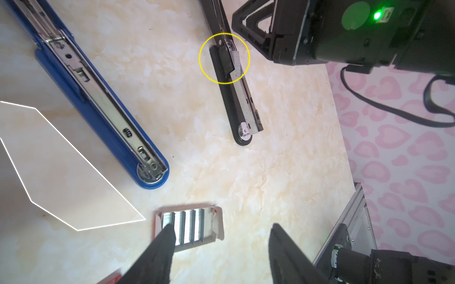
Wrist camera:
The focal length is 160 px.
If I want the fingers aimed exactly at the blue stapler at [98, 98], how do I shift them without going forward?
10.5cm to the left and 5.7cm up
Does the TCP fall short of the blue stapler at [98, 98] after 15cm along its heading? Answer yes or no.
no
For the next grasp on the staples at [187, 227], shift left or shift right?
left
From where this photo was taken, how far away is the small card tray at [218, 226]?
approximately 21.2cm
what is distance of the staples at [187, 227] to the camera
approximately 19.3cm
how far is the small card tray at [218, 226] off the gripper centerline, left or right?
0.3cm to the left
